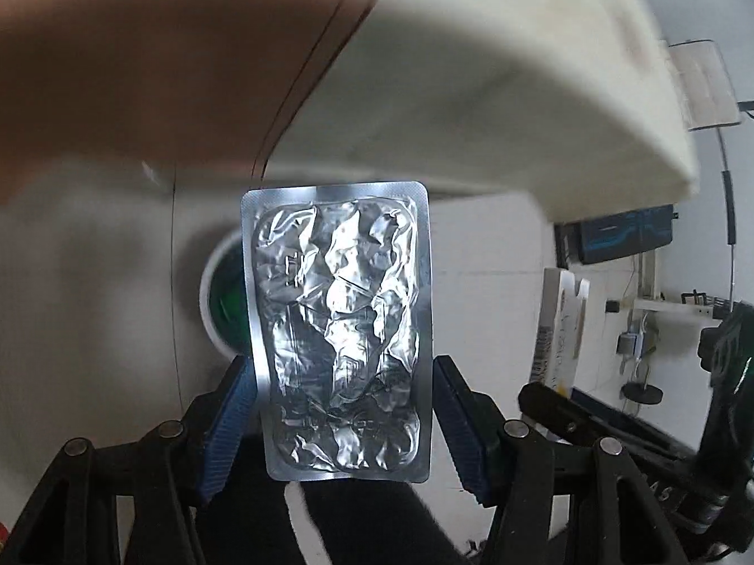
The true width of the empty foil pill sheet @ (339,332) is 0.07 meters.
Measured from the camera, the green bag @ (222,305) is 0.61 meters away.
Measured from the camera, the table @ (451,87) is 0.19 meters away.
The empty foil pill sheet @ (339,332) is at a depth of 0.13 meters.
